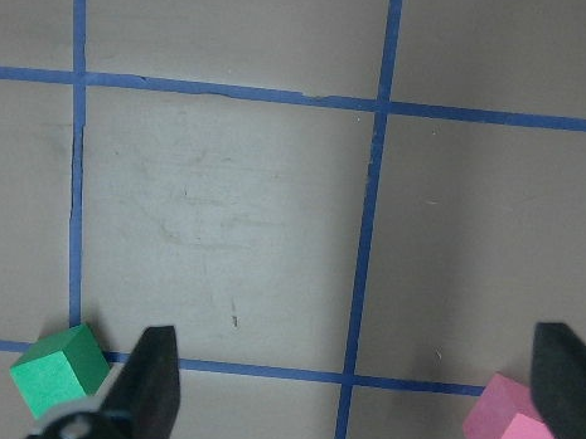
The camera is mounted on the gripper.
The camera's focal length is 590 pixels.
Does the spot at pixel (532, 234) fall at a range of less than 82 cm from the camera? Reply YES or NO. YES
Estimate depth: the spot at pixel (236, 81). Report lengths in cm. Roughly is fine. It's roughly 46 cm from the lens.
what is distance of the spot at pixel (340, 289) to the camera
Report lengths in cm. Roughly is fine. Estimated at 50 cm.
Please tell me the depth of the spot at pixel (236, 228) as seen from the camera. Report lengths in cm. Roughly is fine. Somewhere near 49 cm.
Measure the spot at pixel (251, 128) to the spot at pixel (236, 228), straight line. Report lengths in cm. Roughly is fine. Approximately 8 cm.
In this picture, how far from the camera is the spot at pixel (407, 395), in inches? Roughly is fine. 20 in, roughly.
